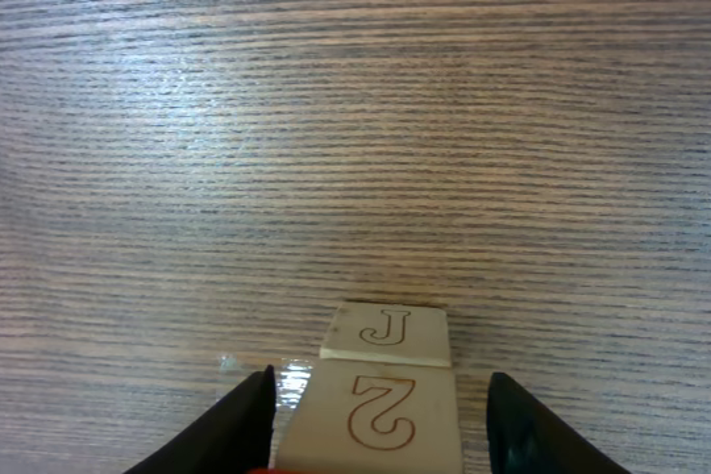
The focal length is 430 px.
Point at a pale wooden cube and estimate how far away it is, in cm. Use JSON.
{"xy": [374, 421], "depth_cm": 7.5}
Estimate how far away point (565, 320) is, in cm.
12.1
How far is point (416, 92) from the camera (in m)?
0.109
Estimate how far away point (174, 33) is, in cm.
11.1
